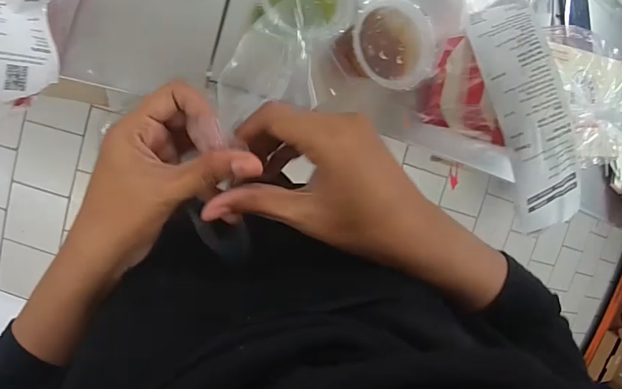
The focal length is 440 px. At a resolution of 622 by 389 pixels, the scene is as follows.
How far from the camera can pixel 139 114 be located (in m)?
0.24

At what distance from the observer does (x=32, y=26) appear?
0.30 meters

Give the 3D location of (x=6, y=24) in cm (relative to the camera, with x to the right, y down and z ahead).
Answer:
(-23.2, -13.5, 26.6)

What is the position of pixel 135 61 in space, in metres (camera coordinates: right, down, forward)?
(-0.188, -0.146, 0.437)

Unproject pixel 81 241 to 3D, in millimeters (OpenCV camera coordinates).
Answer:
(-136, 31, 239)

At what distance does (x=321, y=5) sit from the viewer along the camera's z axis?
15.24 inches

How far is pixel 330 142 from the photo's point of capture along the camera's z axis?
0.24 metres

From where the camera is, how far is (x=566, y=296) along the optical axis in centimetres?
199.1

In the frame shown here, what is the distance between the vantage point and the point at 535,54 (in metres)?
0.37

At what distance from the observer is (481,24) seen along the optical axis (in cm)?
41.1

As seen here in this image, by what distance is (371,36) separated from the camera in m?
0.41

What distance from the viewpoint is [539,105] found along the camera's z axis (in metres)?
0.38
